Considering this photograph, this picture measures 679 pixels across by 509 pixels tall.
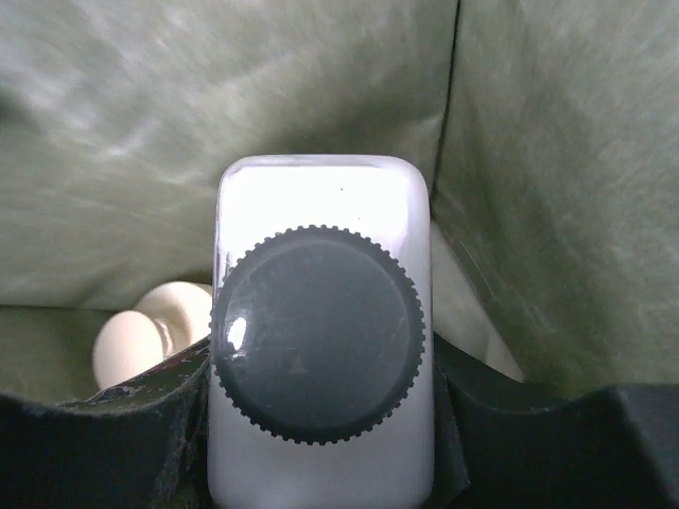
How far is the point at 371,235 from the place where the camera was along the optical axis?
0.08m

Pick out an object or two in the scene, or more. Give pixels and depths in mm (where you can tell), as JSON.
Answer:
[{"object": "grey cap", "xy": [319, 330], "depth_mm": 69}, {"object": "cream-capped bottle", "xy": [143, 334]}]

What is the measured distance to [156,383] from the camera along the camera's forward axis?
8.1 centimetres

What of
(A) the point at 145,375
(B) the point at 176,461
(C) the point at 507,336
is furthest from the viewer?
(C) the point at 507,336

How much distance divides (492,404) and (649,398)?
3.5 cm

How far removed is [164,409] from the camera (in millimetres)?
63

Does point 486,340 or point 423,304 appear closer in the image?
point 423,304

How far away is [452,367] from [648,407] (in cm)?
5.9

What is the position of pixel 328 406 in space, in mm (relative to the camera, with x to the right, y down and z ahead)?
(-2, 25, 68)

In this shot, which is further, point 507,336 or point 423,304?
point 507,336

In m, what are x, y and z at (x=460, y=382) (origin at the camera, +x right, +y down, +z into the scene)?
(0.024, 0.024, 0.082)

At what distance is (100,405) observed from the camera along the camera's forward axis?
0.07 metres

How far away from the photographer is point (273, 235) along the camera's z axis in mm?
83

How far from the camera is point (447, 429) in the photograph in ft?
0.24

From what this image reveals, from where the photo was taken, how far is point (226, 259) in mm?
81

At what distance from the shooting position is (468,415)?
63 mm

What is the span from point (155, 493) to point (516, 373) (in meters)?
0.26
